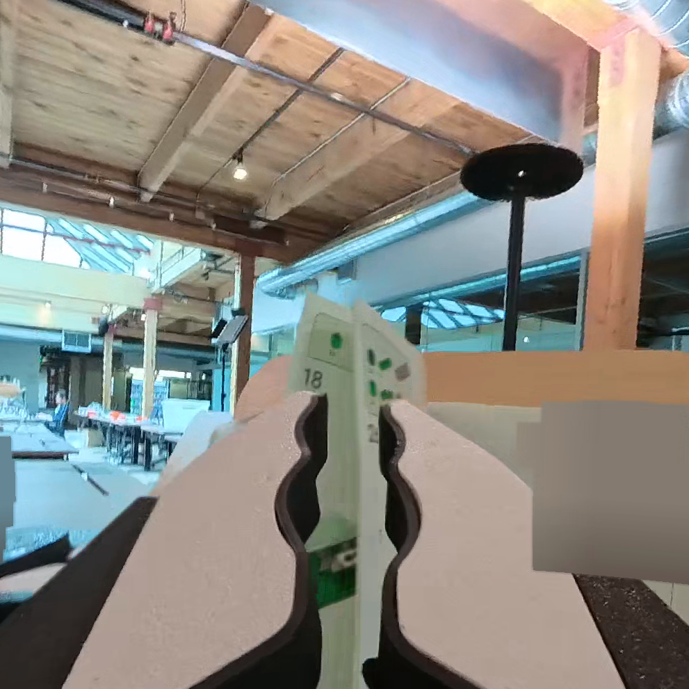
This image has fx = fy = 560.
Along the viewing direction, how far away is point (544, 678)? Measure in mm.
Approximately 60 mm.

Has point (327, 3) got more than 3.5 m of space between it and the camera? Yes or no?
no

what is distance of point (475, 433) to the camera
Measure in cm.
Somewhere near 32.9 cm.

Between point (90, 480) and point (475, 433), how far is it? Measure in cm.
My estimate is 199.2 cm.

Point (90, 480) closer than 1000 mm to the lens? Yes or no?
no

